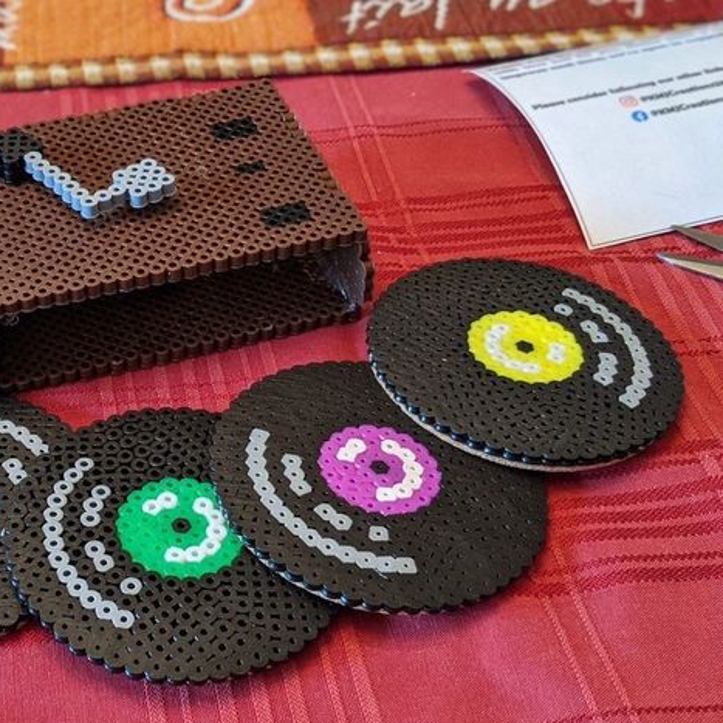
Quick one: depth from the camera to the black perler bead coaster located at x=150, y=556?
roughly 524 millimetres
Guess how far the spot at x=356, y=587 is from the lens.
roughly 511 millimetres
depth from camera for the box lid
roughly 571 millimetres
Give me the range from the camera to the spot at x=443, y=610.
roughly 515 millimetres
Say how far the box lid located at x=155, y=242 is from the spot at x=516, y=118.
roughly 191 millimetres
